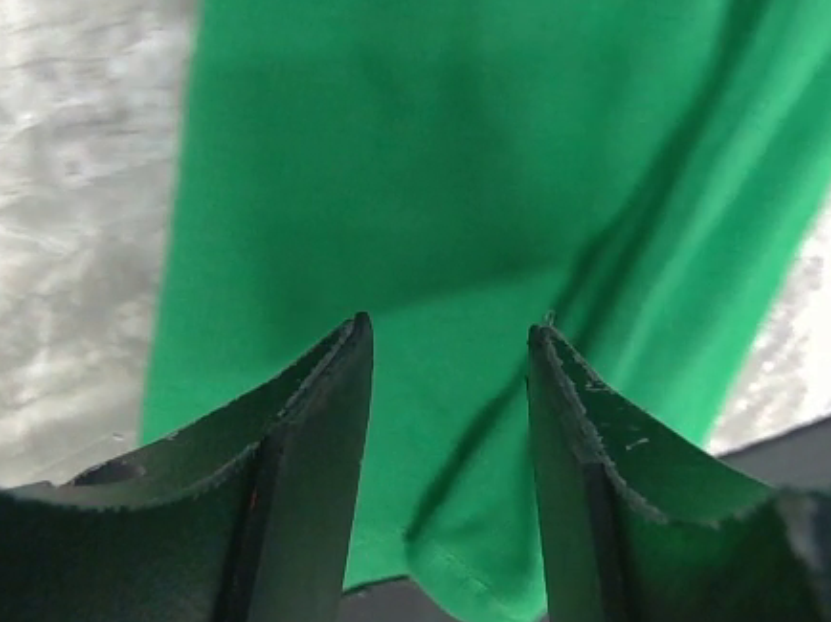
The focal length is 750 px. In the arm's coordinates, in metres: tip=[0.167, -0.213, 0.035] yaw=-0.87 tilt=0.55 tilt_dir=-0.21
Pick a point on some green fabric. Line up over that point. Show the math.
Green fabric: at (546, 48)
Where the gripper would land: (411, 286)
Error right in the image ~ 0.029 m
Error up in the image ~ 0.050 m
Image right, in the arm's axes = (cos(yaw), sin(yaw)) = (cos(-0.87), sin(-0.87)) = (0.645, -0.764)
Image up, in the arm's axes = (-sin(yaw), cos(yaw)) = (0.764, 0.645)
Move = error right * image right + error up * image up = 0.029 * (0.645, -0.764) + 0.050 * (0.764, 0.645) = (0.057, 0.010) m
New position = tip + move = (0.167, -0.213) + (0.057, 0.010) = (0.224, -0.203) m
Distance to move = sqrt(0.057**2 + 0.010**2) = 0.058 m
Lined up to begin with (within 0.02 m)? 0.058 >= 0.02, so no
